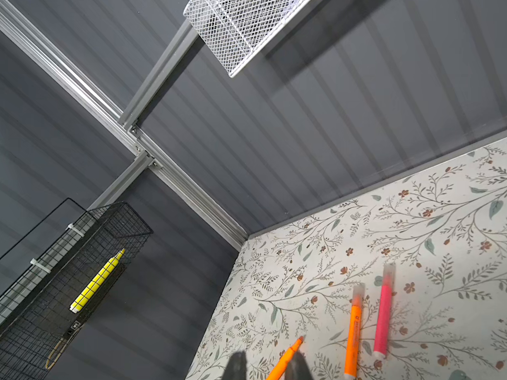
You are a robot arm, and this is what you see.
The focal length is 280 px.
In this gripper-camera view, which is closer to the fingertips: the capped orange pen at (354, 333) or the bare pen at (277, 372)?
capped orange pen
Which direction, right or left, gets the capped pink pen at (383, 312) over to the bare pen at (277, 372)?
left
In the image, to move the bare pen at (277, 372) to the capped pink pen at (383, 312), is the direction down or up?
up
